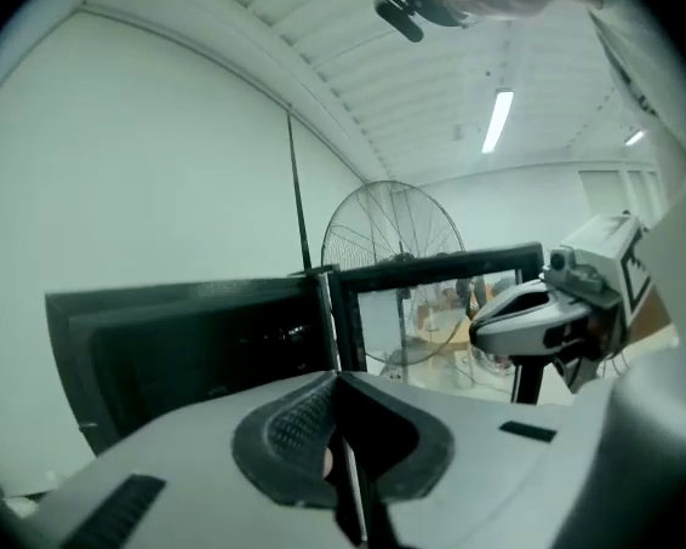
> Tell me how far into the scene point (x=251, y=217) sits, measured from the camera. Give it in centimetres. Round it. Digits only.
89
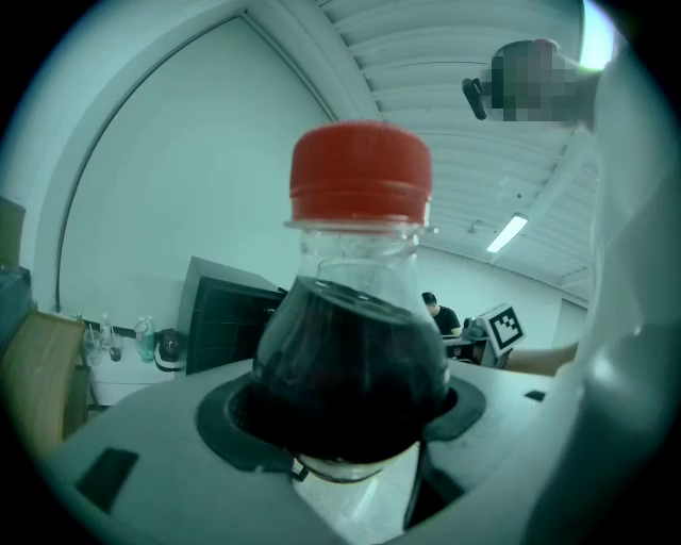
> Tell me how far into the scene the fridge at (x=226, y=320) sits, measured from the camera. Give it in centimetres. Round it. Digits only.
55
